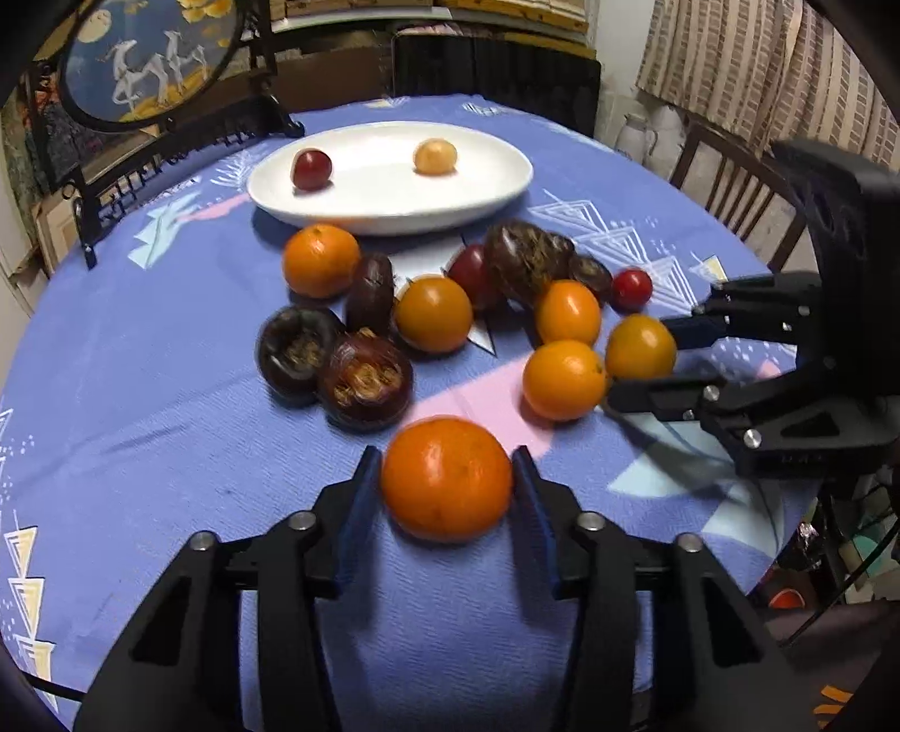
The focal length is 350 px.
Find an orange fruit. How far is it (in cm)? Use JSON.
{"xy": [445, 471], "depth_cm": 9.9}
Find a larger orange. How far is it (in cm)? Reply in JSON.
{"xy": [563, 377], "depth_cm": 13.3}
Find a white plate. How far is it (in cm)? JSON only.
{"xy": [376, 191], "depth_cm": 27.2}
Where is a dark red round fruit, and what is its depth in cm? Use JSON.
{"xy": [310, 171], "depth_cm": 24.7}
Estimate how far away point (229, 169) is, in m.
0.357
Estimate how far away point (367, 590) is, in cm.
10.5
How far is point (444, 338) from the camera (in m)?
0.158
